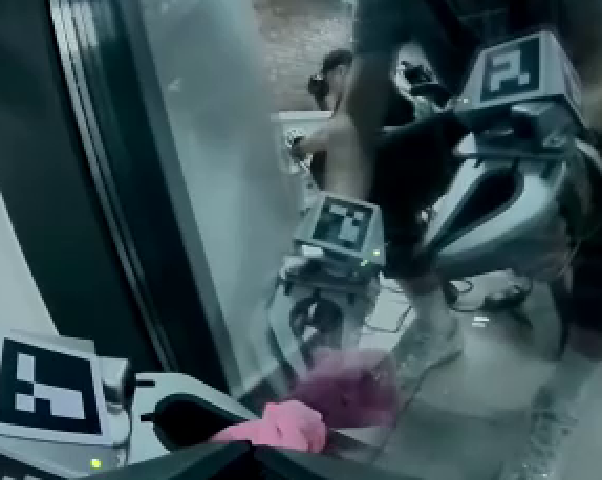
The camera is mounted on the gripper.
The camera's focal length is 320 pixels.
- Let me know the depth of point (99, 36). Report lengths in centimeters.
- Around 28.3 cm.
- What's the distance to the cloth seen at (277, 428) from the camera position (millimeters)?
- Around 184 mm.
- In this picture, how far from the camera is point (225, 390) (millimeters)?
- Around 429 mm.
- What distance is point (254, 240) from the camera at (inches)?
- Around 19.9 in.
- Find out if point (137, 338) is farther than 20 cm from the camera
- Yes.
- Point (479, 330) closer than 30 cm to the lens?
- No.
